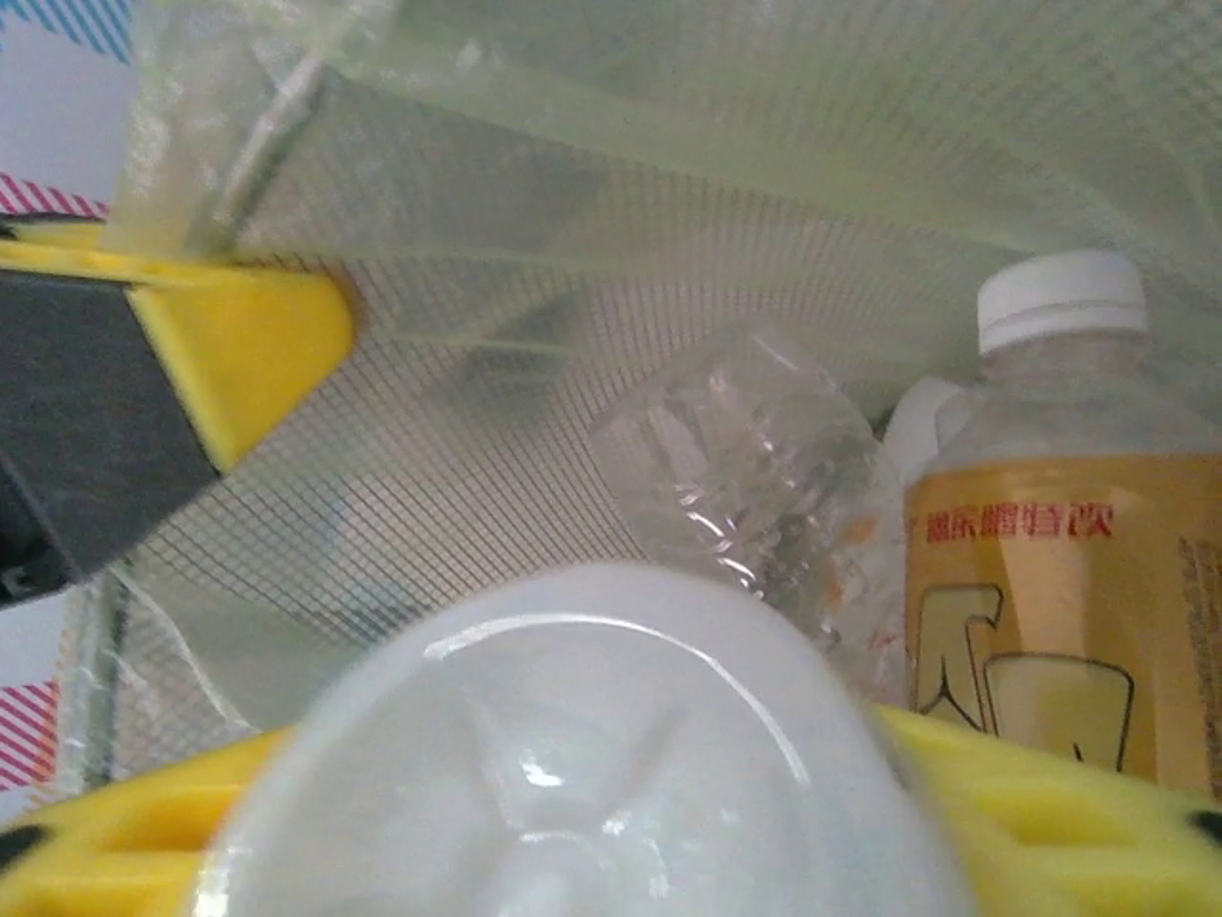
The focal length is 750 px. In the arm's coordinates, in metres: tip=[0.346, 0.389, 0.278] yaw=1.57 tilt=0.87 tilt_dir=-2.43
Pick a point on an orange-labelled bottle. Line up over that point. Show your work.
Orange-labelled bottle: pixel (1060, 574)
Where the gripper would land: (614, 744)
Error right in the image ~ 0.042 m
Error up in the image ~ 0.021 m
Image right, in the arm's axes = (cos(yaw), sin(yaw)) = (cos(1.57), sin(1.57)) = (0.001, 1.000)
Image up, in the arm's axes = (-sin(yaw), cos(yaw)) = (-1.000, 0.001)
Move = error right * image right + error up * image up = 0.042 * (0.001, 1.000) + 0.021 * (-1.000, 0.001) = (-0.021, 0.042) m
Goal = tip + move = (0.346, 0.389) + (-0.021, 0.042) = (0.325, 0.431) m
Length of the move = sqrt((-0.021)**2 + 0.042**2) = 0.047 m
Already lined up (within 0.02 m)? 0.047 >= 0.02, so no
